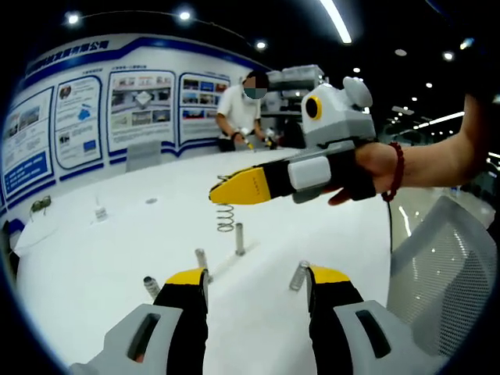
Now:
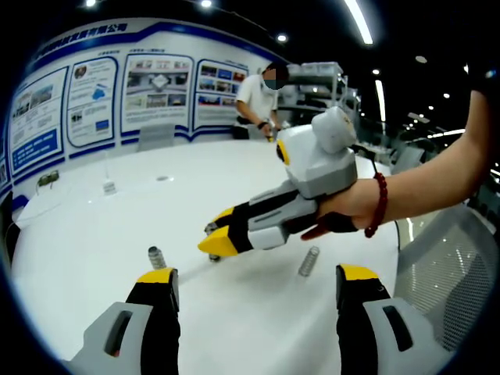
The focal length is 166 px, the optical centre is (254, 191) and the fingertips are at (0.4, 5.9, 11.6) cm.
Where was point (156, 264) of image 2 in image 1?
[152, 292]
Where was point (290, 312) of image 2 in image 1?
[282, 325]
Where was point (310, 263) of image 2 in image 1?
[301, 277]
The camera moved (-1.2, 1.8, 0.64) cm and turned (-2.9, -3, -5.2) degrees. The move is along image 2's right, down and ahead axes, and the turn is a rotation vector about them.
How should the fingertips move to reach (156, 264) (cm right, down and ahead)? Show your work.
In image 1: (152, 292)
Lens distortion: too large to triangulate
Depth ~ 13.9 cm
Right of the camera ~ -10.2 cm
Down from the camera ~ 7.6 cm
Offset = (right, down, depth) - fingertips = (-10.2, 7.6, 13.9) - (0.4, 5.9, 11.6) = (-10.6, 1.7, 2.3) cm
Would closing now pinch that exact spot? no
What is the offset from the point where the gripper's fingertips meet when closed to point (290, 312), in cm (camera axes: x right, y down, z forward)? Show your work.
In image 1: (282, 325)
Lens distortion: too large to triangulate
Depth ~ 14.3 cm
Right of the camera ~ 3.9 cm
Down from the camera ~ 13.2 cm
Offset = (right, down, depth) - fingertips = (3.9, 13.2, 14.3) - (0.4, 5.9, 11.6) = (3.5, 7.3, 2.7) cm
Would closing now pinch that exact spot? no
